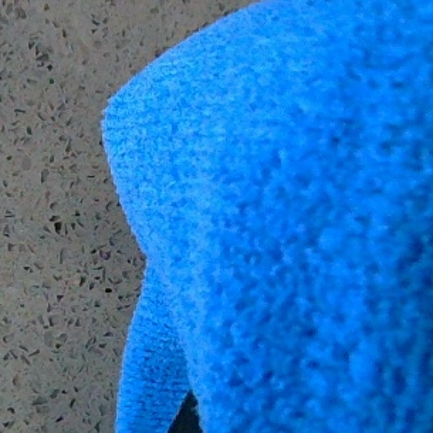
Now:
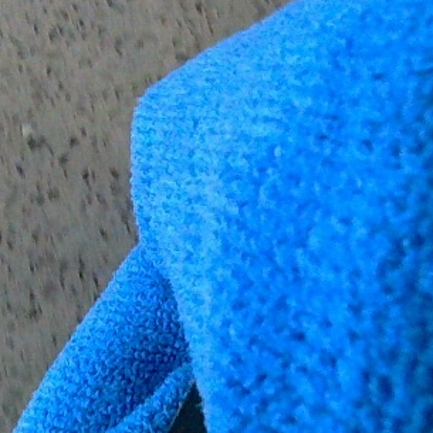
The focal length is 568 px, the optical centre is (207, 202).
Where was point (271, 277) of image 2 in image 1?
moved
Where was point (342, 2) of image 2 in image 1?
moved
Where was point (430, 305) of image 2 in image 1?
moved
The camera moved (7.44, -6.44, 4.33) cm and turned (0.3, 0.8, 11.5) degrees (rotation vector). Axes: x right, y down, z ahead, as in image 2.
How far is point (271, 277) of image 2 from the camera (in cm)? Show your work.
Match in image 1: it moved, so can't triangulate
Estimated depth ≈ 5.5 cm
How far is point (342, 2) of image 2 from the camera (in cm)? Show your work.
Match in image 1: it moved, so can't triangulate
Estimated depth ≈ 6.1 cm
